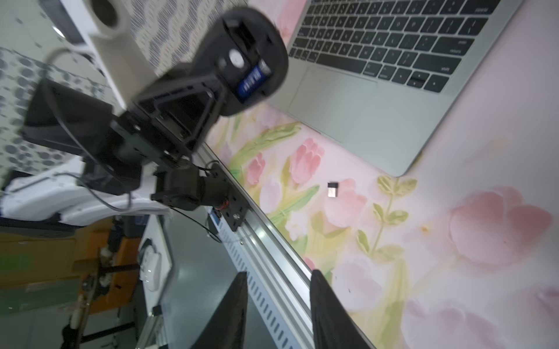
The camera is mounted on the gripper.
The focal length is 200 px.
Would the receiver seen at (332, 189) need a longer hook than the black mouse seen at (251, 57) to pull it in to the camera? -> Yes
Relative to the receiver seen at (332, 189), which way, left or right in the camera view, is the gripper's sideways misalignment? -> Left
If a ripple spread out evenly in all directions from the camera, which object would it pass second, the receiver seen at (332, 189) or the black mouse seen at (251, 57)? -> The receiver
